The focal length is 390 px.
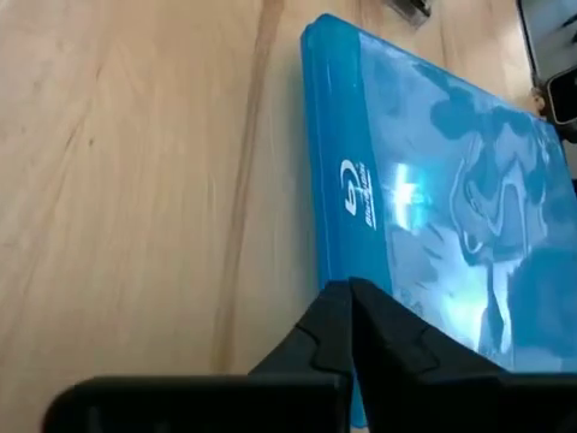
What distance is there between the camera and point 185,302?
0.11 m

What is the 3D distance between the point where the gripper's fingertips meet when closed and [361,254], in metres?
0.02

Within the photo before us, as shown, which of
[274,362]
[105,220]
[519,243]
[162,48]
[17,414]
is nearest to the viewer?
[274,362]

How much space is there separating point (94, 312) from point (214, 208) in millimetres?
45

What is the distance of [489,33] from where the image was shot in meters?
0.30

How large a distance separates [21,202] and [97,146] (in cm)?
2.5

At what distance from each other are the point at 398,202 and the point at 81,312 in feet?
0.36

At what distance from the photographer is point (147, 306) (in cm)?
10.8

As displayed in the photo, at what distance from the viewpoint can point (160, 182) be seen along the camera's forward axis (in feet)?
0.40

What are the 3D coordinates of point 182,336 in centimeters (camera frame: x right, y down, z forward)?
(-2.9, 3.3, 11.0)

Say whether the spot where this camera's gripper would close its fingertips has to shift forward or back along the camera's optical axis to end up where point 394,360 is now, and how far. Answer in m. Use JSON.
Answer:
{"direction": "back", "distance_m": 0.044}

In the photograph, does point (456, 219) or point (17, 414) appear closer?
point (17, 414)

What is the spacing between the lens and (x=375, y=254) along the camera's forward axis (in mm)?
131

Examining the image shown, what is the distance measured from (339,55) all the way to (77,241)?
0.362 feet

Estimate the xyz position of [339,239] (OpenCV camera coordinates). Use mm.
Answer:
(17, 8, 124)

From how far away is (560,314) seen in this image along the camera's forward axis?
0.609ft

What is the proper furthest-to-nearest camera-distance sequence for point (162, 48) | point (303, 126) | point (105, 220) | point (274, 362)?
point (303, 126) → point (162, 48) → point (105, 220) → point (274, 362)

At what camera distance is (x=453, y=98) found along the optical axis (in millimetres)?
187

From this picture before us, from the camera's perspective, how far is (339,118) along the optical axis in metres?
0.14

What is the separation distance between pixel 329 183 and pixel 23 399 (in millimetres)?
99

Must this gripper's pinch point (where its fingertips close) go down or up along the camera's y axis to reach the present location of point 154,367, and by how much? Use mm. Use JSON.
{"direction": "down", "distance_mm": 20}

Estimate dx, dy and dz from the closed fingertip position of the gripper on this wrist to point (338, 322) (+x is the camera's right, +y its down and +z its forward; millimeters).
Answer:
(-6, 1, -32)

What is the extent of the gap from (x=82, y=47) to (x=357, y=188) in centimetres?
9.7

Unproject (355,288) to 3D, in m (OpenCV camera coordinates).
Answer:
(0.017, 0.018, 0.097)

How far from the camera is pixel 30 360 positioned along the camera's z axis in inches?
3.58

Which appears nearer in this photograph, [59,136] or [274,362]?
[274,362]
